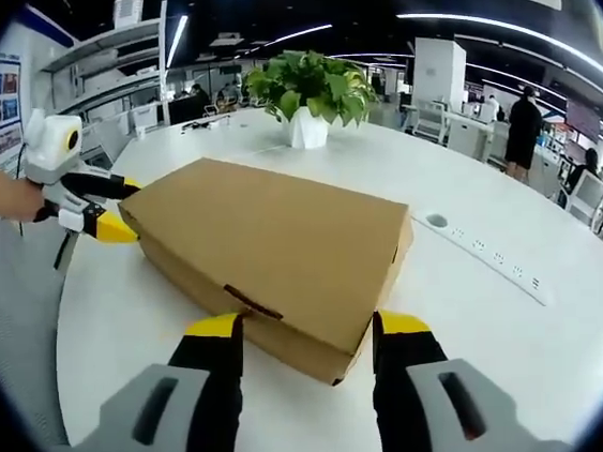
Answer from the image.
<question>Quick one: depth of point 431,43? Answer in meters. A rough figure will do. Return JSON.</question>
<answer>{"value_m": 3.20}</answer>
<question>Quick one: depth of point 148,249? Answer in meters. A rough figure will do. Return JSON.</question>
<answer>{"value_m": 0.21}</answer>
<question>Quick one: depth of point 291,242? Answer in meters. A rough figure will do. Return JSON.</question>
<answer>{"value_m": 0.15}</answer>
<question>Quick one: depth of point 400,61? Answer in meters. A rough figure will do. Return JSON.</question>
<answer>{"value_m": 4.36}</answer>
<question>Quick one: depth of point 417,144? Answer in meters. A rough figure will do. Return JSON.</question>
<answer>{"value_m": 0.75}</answer>
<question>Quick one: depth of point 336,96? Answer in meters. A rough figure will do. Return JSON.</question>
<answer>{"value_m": 0.48}</answer>
